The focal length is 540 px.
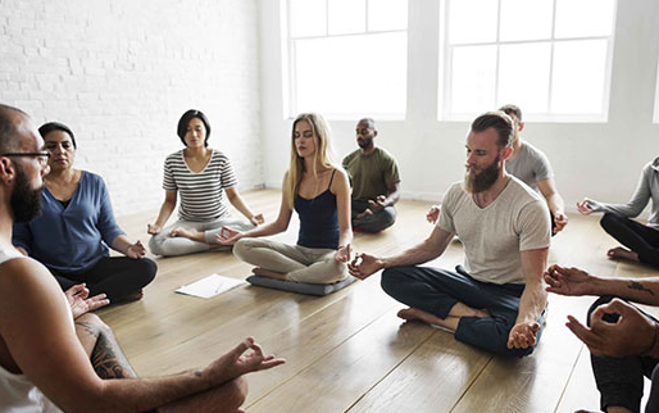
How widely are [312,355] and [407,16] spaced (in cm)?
520

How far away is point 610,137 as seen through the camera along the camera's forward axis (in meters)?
5.55

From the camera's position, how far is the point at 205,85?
22.4ft

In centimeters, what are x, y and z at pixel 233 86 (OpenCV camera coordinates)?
(-129, -162, 730)

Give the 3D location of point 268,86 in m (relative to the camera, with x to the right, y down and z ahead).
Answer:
(-0.87, -1.72, 7.73)

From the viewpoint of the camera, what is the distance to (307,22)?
744 centimetres

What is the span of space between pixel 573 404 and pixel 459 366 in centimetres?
48

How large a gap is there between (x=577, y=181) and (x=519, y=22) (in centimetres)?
189

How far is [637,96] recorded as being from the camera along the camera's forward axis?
5.34 m

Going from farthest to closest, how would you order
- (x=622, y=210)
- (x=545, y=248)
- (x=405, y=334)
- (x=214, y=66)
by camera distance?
(x=214, y=66) → (x=622, y=210) → (x=405, y=334) → (x=545, y=248)

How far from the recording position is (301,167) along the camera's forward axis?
11.2 ft

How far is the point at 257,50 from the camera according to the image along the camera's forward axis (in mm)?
7666

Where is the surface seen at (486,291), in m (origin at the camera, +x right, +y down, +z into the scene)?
(0.75, 0.40, 2.54)

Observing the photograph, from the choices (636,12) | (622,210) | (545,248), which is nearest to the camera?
(545,248)

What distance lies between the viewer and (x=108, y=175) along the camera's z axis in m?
5.74

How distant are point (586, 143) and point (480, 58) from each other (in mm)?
1552

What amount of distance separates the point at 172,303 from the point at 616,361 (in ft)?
7.85

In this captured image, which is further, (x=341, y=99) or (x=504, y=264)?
(x=341, y=99)

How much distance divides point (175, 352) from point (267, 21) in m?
5.99

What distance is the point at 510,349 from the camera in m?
2.35

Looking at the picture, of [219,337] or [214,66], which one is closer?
[219,337]

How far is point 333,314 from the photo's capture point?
2962 mm

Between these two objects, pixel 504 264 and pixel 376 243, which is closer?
pixel 504 264
